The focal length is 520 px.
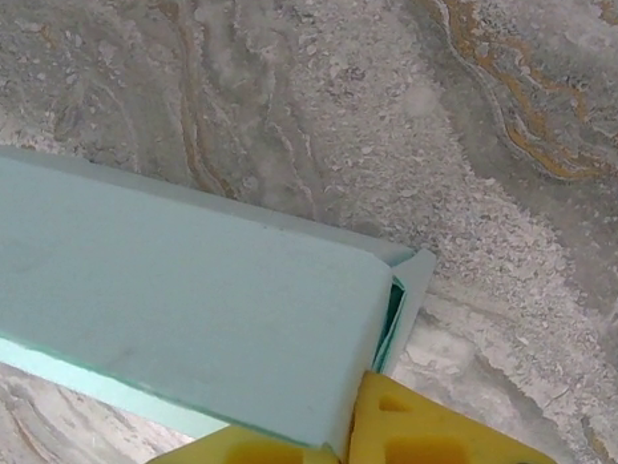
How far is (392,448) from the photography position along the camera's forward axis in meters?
0.071

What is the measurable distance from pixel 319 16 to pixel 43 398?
205 mm

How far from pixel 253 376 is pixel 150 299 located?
0.022m

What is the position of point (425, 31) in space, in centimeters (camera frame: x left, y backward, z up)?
(-4.4, -19.0, 7.5)

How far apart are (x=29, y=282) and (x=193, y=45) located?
0.508 ft

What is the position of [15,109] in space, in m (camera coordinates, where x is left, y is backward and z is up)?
(0.134, -0.242, 0.056)

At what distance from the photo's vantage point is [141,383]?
0.074 m

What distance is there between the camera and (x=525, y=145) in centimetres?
18.1

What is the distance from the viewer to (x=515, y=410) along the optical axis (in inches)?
7.24

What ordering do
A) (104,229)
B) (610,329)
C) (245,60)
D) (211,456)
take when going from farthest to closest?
(245,60)
(610,329)
(104,229)
(211,456)

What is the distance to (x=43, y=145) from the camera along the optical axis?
0.238 metres

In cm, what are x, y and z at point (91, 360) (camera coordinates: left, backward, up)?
(3.1, -7.6, -1.8)

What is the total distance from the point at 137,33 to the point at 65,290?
170mm

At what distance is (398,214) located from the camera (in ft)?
0.637

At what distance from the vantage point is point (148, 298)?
0.279ft

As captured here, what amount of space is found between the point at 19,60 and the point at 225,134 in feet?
0.358

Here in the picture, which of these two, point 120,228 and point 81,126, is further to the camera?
point 81,126

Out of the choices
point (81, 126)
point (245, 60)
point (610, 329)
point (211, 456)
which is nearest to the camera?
point (211, 456)

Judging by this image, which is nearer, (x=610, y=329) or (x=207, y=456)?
(x=207, y=456)

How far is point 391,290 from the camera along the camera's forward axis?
0.096 meters

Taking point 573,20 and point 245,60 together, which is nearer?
point 573,20

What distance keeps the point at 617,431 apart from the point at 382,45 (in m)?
0.162

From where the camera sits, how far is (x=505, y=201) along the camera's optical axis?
7.21 inches
